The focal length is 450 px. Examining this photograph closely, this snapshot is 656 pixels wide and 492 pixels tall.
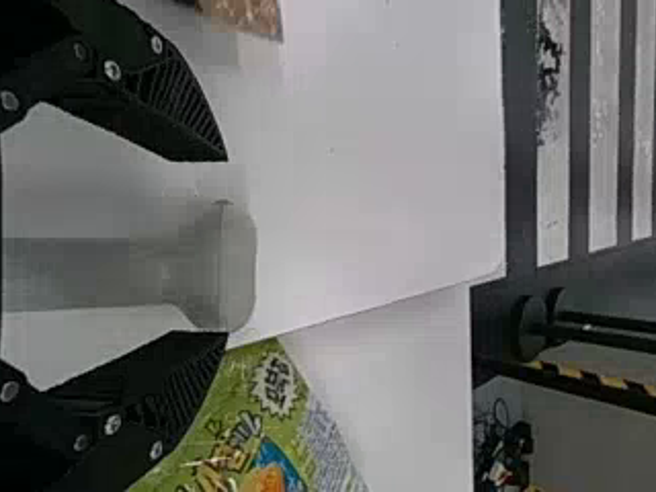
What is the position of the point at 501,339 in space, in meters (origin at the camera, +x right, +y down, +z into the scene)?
(0.802, 0.432, 1.987)

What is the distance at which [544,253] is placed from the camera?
223.3 cm

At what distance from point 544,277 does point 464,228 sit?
2.069 metres

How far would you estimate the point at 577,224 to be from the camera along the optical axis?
2500mm

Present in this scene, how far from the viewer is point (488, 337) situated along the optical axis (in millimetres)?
1914

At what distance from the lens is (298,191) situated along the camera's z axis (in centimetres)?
31.8

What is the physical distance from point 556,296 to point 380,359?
226.2 cm

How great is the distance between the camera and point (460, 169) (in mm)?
438

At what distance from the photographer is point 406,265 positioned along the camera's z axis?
393 millimetres

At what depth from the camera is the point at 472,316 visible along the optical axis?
182.7 centimetres

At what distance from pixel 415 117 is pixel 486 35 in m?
0.158

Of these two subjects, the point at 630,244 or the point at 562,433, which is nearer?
the point at 562,433

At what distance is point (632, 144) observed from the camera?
3134mm

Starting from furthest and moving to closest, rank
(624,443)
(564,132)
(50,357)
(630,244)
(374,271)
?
(630,244), (564,132), (624,443), (374,271), (50,357)

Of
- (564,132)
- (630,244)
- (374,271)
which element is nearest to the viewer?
(374,271)

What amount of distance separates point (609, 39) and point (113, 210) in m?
3.455

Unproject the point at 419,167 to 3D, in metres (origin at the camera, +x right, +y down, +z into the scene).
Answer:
(0.083, -0.072, 0.398)

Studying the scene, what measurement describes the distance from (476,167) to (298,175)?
227 millimetres

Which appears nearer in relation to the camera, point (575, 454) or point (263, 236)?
point (263, 236)

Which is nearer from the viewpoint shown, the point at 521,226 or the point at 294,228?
the point at 294,228

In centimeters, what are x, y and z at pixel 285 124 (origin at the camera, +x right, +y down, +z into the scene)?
(-2.8, -8.4, 30.9)

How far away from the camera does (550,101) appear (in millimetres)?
2204

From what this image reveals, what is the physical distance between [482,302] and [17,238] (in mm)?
1855
